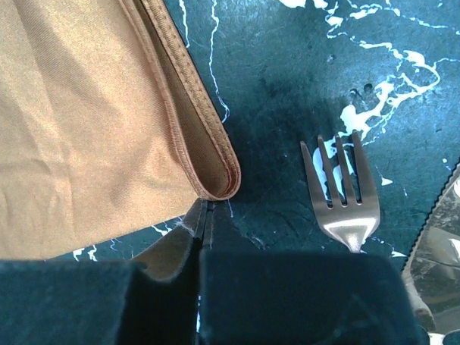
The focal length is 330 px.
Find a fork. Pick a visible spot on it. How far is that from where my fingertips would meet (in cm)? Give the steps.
Where the fingertips would meet: pixel (207, 205), depth ≈ 14.9 cm
Fork: pixel (348, 220), depth ≈ 14.4 cm
Ahead = object depth − fingertip depth = 14.4 − 14.9 = -0.5 cm
Right of the fingertips ≈ 6.2 cm
Down from the fingertips ≈ 0.6 cm
Total distance = √(ahead² + right² + down²) = √((-0.5)² + 6.2² + 0.6²) = 6.2 cm
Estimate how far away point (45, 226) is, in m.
0.192
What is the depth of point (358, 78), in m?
0.120
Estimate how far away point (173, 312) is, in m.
0.052
